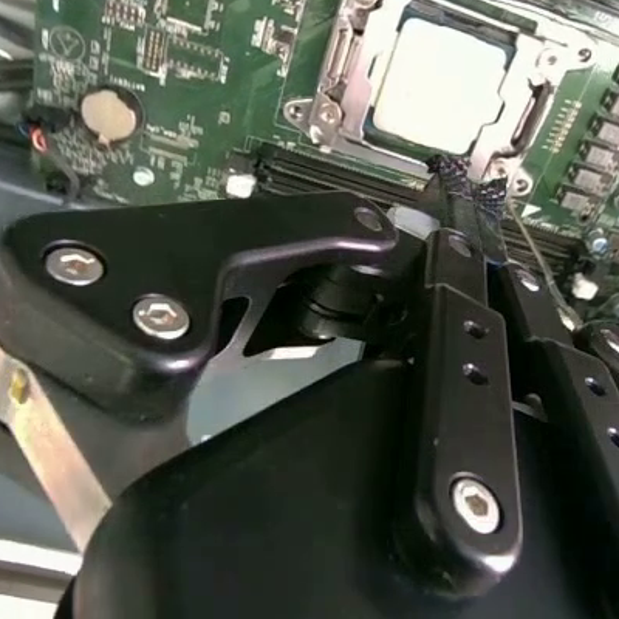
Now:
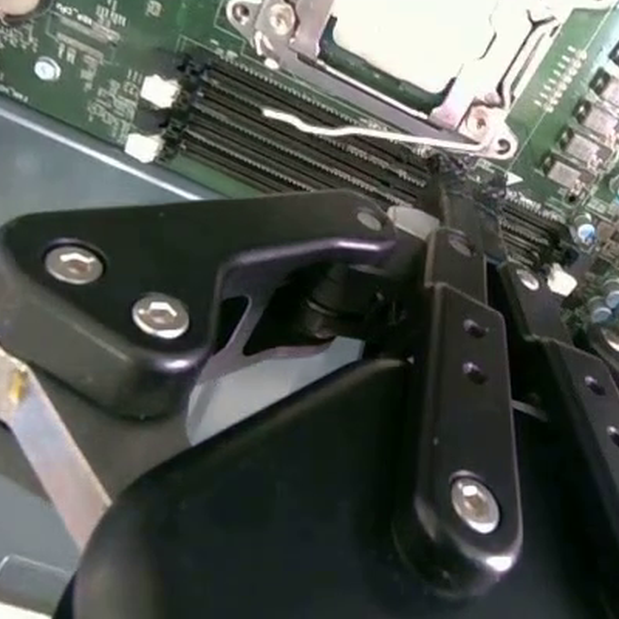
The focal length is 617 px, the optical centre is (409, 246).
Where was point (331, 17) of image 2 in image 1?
[370, 107]
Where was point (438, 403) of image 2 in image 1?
on the gripper
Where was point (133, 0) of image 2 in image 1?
[208, 114]
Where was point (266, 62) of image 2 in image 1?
[321, 148]
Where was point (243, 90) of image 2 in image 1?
[304, 171]
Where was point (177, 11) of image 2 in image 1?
[243, 117]
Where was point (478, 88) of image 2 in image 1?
[496, 145]
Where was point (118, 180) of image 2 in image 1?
hidden
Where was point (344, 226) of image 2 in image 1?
on the gripper
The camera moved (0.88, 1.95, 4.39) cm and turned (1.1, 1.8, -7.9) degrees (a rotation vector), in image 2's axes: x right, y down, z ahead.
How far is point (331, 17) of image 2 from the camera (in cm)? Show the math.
In image 1: (370, 107)
Lens distortion: small
With the camera's turn undone = (370, 107) rotated by (-1.1, -1.8, 7.9) degrees = (369, 114)
Parallax in y = 114 - 17 = 97 px
Pixels from centre = 114 - 246 = -132 px
Depth = (focal length * move down - pixels from centre * move ahead) / parallax = (617 * 1.95 - (-132) * 4.39) / 97 = (1203.15 - (-579.48)) / 97 = 1782.63 / 97 = 18.4 cm
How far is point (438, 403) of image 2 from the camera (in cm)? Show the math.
In image 1: it moves with the camera, so can't triangulate
Estimated depth ~ 7.4 cm
